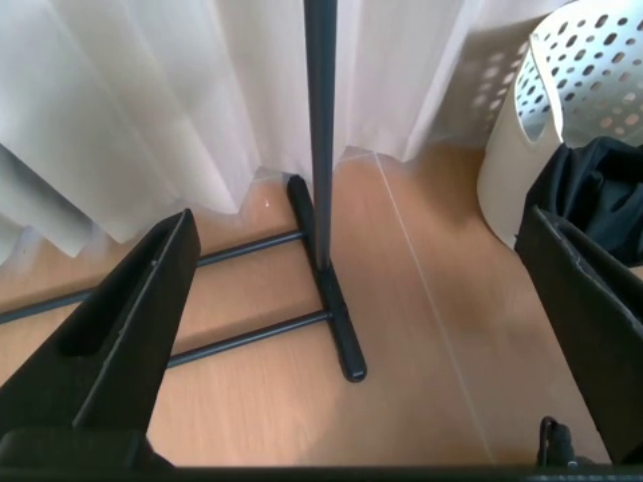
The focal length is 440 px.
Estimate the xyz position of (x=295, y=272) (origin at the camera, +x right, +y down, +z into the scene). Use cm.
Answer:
(-4.8, 5.8, 82.7)

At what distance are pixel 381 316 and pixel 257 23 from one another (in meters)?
0.512

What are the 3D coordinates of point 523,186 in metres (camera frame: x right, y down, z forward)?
(0.294, -0.079, 0.633)

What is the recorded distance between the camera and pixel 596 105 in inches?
33.31

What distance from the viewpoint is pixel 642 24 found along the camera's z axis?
698 millimetres

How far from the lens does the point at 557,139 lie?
52.2 centimetres

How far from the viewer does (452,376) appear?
29.64 inches

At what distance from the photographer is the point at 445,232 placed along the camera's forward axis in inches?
33.81

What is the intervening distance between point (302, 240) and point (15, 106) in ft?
1.612

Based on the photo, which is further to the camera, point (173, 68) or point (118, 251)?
point (118, 251)

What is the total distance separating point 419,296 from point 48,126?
2.066 ft

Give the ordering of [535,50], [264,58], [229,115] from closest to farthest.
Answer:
[535,50]
[264,58]
[229,115]

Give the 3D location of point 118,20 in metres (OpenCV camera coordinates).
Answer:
(-0.201, -0.219, 0.438)

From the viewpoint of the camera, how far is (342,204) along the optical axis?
0.885 metres

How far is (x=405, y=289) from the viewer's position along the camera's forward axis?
814 mm

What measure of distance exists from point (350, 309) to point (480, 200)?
33.8 cm

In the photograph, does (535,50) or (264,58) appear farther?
(264,58)

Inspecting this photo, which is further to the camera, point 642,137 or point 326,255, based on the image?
point 642,137

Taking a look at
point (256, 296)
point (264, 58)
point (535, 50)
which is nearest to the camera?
point (535, 50)

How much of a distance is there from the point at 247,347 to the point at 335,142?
0.406 metres

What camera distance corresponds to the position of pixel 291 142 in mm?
760

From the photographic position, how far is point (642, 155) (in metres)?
0.530

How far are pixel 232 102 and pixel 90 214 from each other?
28.8 centimetres
